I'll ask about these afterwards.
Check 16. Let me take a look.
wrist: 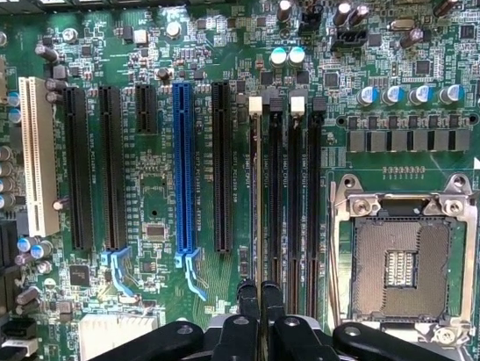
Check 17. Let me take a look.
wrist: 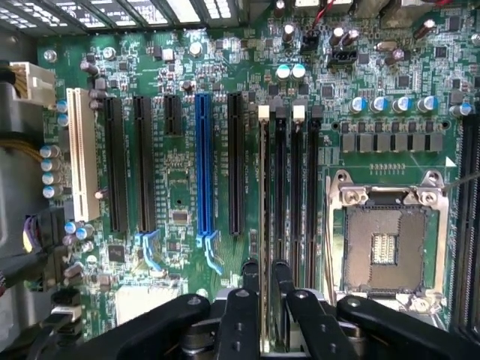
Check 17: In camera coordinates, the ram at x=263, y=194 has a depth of 191 mm.
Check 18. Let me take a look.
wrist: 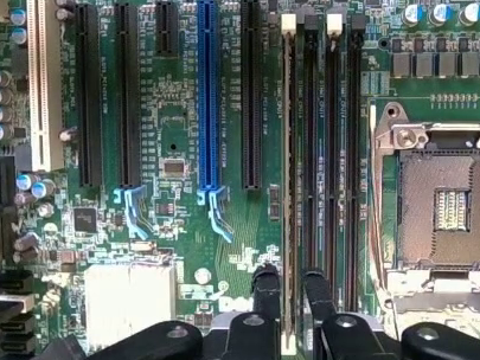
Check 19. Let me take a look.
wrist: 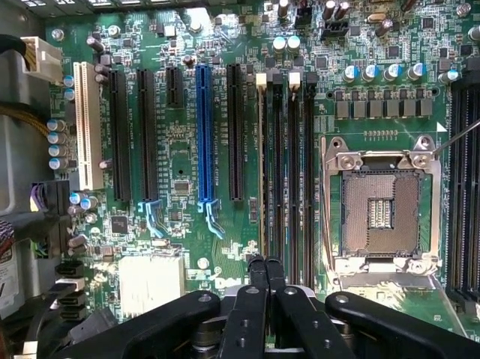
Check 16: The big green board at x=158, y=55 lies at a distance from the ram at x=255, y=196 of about 93 mm.
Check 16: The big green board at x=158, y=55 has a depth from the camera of 188 mm.
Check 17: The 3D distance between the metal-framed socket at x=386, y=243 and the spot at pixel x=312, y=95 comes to 107 mm.
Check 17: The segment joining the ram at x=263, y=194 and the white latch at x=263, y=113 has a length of 52 mm.
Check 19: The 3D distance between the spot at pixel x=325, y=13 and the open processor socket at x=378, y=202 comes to 128 mm.
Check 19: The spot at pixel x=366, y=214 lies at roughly 196 mm from the camera.
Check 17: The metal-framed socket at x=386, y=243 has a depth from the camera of 190 mm.
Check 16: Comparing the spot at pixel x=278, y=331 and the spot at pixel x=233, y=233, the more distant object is the spot at pixel x=233, y=233.
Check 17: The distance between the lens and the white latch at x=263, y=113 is 172 mm.
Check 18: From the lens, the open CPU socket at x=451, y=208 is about 221 mm away.
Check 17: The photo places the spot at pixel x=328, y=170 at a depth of 189 mm.
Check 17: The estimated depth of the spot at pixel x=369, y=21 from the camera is 178 mm.
